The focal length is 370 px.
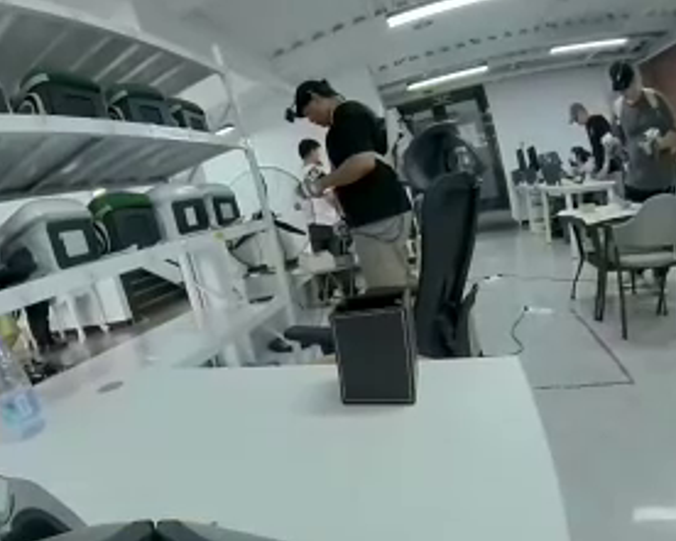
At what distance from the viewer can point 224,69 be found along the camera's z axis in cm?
174.3

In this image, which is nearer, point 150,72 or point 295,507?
point 295,507

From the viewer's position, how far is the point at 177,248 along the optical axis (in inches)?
45.14

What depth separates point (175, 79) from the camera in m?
1.600

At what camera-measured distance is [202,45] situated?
2.528 m

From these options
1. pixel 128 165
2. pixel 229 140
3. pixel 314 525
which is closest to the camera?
pixel 314 525

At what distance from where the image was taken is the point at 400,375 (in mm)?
430

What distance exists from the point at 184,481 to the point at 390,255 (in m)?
1.695

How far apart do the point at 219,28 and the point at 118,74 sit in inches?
76.21

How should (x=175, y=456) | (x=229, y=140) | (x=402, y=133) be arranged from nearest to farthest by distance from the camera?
(x=175, y=456) → (x=229, y=140) → (x=402, y=133)

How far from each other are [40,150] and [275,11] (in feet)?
9.413

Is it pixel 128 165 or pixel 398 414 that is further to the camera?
pixel 128 165

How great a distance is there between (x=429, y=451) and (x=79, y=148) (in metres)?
1.194

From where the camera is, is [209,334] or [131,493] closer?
[131,493]

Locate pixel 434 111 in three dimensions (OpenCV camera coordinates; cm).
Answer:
(155.9, -238.0, 601.6)

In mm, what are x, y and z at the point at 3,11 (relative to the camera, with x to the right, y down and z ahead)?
(-775, -778, 649)

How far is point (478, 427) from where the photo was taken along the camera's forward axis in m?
0.376

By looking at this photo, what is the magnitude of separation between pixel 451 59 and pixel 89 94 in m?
5.360

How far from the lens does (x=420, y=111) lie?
5.974 m

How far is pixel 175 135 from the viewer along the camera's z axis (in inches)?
48.73

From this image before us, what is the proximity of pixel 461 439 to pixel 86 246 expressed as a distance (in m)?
1.057

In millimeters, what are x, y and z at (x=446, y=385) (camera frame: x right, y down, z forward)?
(138, 133, 470)

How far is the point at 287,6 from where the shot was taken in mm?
2988
